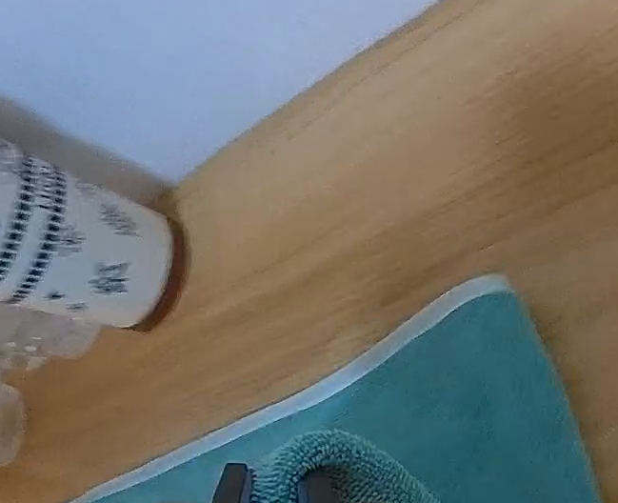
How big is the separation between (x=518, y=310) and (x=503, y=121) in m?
0.077

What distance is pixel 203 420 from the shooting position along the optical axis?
1.079 ft

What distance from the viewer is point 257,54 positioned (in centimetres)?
30.9

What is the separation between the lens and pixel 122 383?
0.388 meters

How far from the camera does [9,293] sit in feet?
1.012

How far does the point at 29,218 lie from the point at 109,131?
6.7cm

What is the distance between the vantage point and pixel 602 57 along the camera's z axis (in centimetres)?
23.3

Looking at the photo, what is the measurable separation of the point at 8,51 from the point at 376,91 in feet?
0.538

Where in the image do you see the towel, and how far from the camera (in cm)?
[489, 401], 21.6 cm

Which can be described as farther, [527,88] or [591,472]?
[527,88]

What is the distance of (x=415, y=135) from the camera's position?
0.285 metres

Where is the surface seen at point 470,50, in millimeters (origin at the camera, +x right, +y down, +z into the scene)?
(66, -83, 277)

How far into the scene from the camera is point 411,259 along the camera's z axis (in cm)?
26.9

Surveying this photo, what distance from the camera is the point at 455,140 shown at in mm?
270

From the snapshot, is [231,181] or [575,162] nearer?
[575,162]

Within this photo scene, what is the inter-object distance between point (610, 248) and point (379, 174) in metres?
0.109

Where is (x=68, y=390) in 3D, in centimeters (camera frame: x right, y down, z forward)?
(-15.5, 8.7, 43.2)

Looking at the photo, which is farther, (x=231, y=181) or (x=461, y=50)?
(x=231, y=181)
